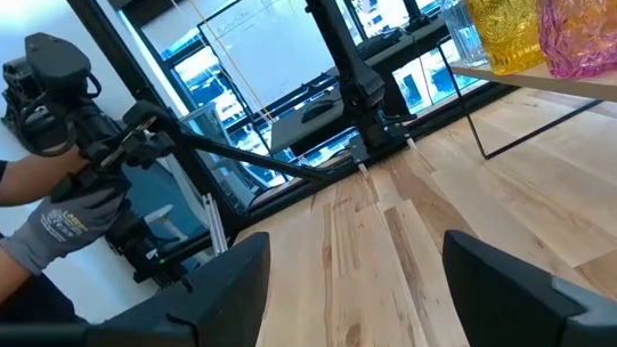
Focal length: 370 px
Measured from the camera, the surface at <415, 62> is 1110 millimeters away.
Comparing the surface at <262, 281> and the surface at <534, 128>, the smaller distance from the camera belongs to the surface at <262, 281>.
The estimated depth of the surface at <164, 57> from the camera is 3583 millimeters.
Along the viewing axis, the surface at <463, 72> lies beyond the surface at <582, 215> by 105 millimeters.
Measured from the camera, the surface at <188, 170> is 781 millimeters away.
